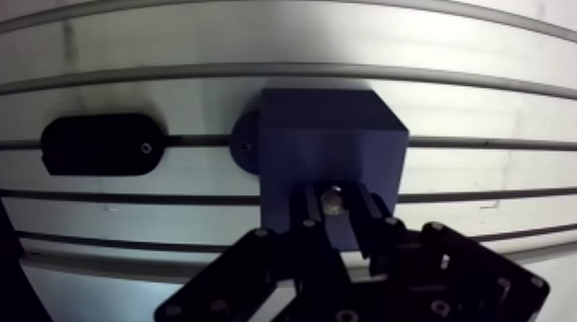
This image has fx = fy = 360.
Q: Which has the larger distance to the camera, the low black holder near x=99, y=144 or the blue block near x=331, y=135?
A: the low black holder
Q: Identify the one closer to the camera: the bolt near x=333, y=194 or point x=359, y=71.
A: the bolt near x=333, y=194
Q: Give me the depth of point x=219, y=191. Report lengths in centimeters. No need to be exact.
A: 26 cm
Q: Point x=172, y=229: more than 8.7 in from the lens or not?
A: yes
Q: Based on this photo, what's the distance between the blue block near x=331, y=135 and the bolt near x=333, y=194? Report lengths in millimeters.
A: 30 mm
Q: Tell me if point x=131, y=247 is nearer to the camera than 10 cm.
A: no
